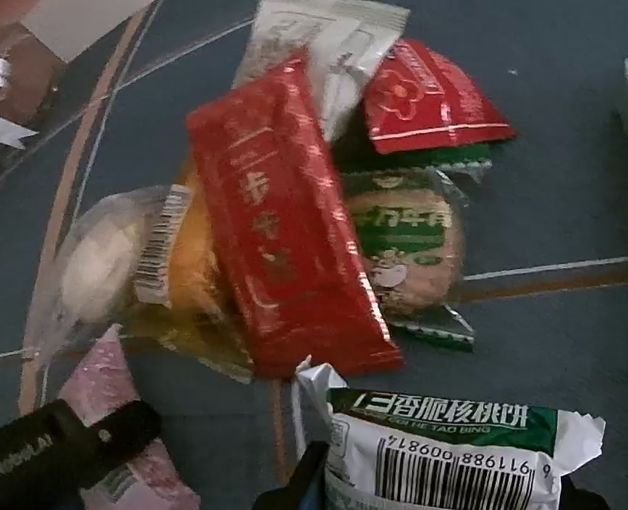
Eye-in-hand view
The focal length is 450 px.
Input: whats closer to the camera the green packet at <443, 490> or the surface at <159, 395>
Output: the green packet at <443, 490>
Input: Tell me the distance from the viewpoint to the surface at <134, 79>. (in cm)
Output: It's 34.8 cm away.
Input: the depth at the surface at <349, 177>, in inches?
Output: It's about 6.7 in away.
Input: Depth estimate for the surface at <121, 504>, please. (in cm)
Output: Looks like 14.7 cm.
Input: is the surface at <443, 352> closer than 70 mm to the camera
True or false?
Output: False
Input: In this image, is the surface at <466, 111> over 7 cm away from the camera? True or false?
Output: True
